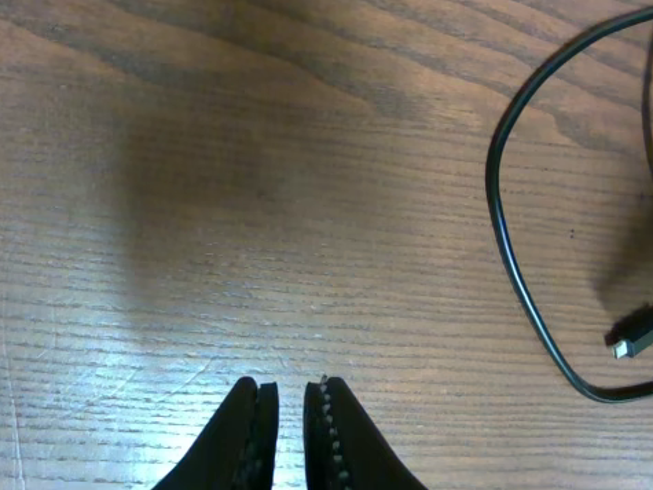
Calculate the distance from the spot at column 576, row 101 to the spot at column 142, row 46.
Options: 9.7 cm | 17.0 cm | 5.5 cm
17.0 cm
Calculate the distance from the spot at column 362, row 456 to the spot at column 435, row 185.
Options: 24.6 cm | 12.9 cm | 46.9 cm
12.9 cm
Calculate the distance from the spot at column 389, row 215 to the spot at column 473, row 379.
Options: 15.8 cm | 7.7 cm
7.7 cm
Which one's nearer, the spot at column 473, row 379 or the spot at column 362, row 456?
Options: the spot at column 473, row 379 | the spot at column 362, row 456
the spot at column 362, row 456
